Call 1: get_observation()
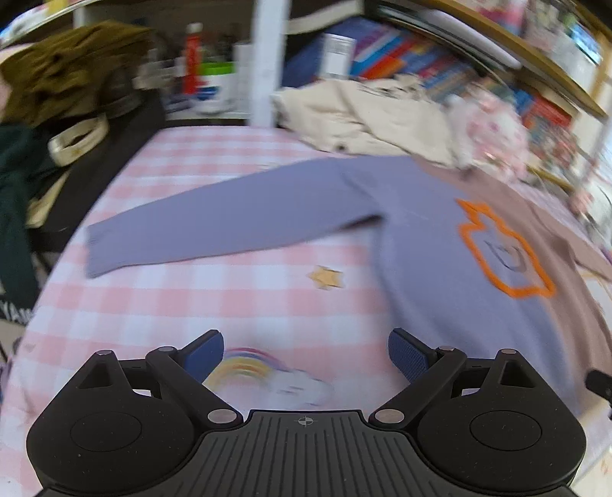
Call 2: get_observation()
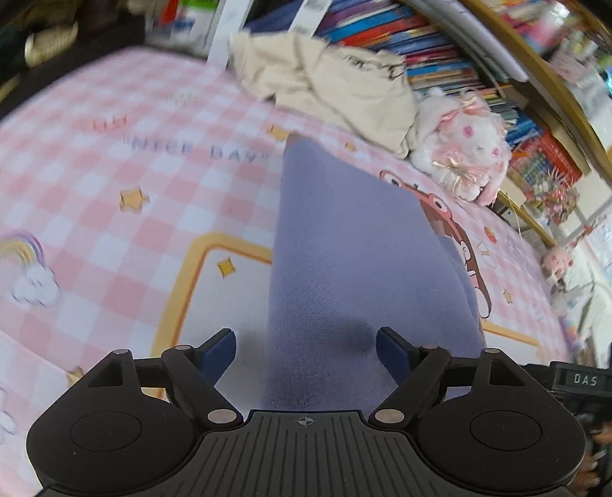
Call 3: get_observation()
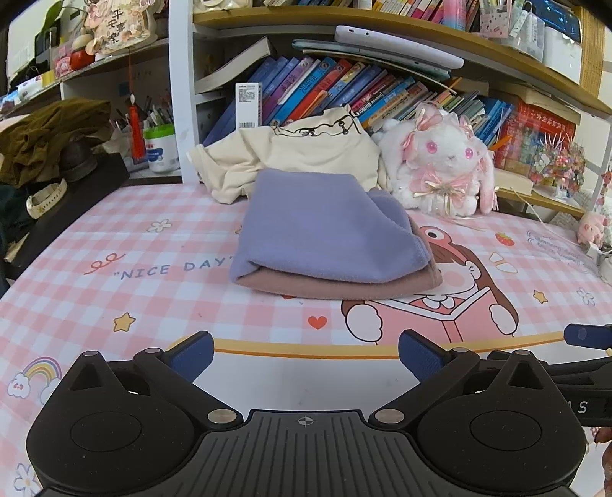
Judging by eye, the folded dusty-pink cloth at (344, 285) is 0.27 m from the camera.
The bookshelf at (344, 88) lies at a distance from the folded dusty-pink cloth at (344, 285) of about 0.40 m.
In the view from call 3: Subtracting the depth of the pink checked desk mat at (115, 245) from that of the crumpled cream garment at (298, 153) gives 0.11 m.
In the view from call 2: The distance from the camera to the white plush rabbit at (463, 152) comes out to 0.39 m.
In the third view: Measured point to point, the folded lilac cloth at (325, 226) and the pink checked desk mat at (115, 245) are 0.30 m apart.
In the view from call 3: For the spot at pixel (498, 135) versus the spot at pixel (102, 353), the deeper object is the spot at pixel (498, 135).
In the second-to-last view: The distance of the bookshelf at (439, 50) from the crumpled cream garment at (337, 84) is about 0.23 m.
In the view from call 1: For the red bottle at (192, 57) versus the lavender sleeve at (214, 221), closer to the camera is the lavender sleeve.
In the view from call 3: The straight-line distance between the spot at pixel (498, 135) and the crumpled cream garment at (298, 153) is 0.42 m.
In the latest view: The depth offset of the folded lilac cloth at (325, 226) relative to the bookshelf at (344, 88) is -0.17 m.
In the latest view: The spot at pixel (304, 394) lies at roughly 0.19 m from the camera.
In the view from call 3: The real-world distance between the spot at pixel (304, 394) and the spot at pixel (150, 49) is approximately 0.66 m.
